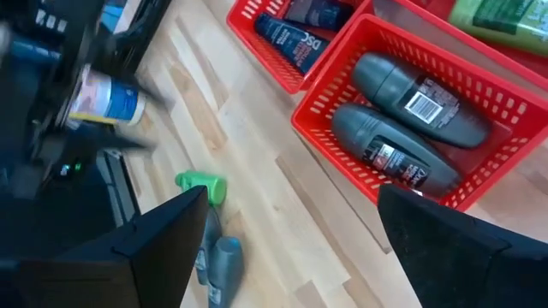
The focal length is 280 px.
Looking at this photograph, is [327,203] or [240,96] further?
[240,96]

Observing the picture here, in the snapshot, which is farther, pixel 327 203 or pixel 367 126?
pixel 327 203

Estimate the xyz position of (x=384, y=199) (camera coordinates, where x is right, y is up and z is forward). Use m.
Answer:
(0.042, -0.017, 0.103)

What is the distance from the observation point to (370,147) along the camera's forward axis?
23.0 cm

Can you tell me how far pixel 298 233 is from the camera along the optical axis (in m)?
0.317

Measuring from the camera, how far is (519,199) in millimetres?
201

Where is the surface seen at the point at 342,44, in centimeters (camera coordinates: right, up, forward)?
(5.9, 9.3, 23.6)

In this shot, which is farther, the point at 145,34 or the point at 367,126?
the point at 145,34

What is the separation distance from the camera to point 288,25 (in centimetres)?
32.0

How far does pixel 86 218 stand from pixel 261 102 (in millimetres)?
2363

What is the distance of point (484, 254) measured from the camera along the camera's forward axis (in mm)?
61

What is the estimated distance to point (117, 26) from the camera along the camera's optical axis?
0.671 m

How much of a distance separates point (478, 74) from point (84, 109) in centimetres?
56.3

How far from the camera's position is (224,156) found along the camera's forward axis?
0.404m

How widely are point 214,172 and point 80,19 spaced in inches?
10.15

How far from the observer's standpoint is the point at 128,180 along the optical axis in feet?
1.956

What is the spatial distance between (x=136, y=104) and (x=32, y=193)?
36.0 cm

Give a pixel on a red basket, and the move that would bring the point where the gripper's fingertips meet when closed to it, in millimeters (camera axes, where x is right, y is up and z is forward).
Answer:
(342,128), offset (51, 40, 136)
